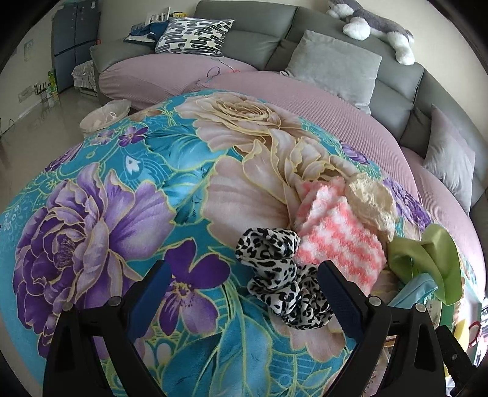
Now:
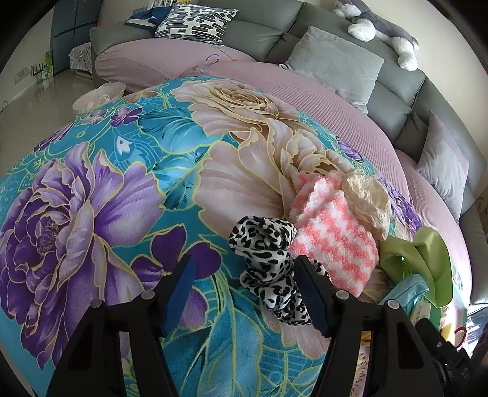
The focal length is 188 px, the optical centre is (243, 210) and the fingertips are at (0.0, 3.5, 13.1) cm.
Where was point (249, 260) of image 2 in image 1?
[255, 269]
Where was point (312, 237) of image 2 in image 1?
[317, 244]
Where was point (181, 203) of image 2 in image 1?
[190, 218]
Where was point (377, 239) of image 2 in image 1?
[384, 241]
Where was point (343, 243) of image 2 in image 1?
[349, 248]
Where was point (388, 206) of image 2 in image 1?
[393, 207]
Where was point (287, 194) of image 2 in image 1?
[292, 203]
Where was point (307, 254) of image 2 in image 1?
[314, 260]
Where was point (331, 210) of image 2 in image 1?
[334, 216]
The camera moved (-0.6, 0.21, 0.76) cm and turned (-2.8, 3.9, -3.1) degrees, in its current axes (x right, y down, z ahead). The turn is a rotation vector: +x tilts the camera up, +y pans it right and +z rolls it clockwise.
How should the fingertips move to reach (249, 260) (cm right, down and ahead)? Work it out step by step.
In image 1: (255, 269)
Lens distortion: small
With the camera's turn undone = (255, 269) rotated by (2.8, -3.9, 3.1) degrees = (239, 259)
Shift in x = 239 - 249 = -10 px
Pixels from centre = 239 - 243 = -4 px
Depth = (focal length * move right - pixels from centre * move ahead) / shift = (188 * (-0.6) - (-4) * 0.76) / (-10) = (-112.8 - (-3.04)) / (-10) = -109.76 / (-10) = 11.0 cm
Right of the camera = (x - centre x) * depth / focal length = (249 - 243) * 11.0 / 188 = 0.4 cm
Down from the camera = (y - centre y) * depth / focal length = (260 - 210) * 11.0 / 188 = 2.9 cm
Offset = (right, down, depth) - fingertips = (0.4, 2.9, 11.0) - (0.0, 3.5, 13.1) = (0.4, -0.6, -2.1) cm
Between the fingers? yes
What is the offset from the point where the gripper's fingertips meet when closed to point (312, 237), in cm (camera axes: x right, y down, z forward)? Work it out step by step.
In image 1: (317, 244)
Lens distortion: too large to triangulate
Depth by eye: about 14.5 cm
Right of the camera: about 5.7 cm
Down from the camera: about 2.2 cm
Offset = (right, down, depth) - fingertips = (5.7, 2.2, 14.5) - (0.0, 3.5, 13.1) = (5.7, -1.3, 1.4) cm
Between the fingers? no
